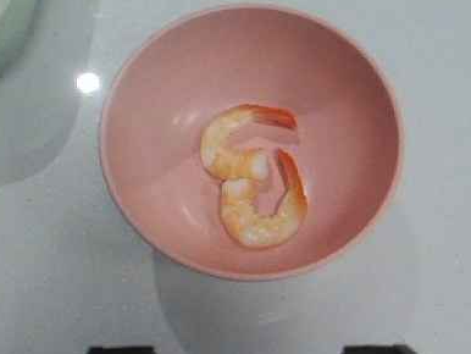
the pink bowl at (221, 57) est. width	0.132 meters
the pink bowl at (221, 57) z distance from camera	0.304 meters
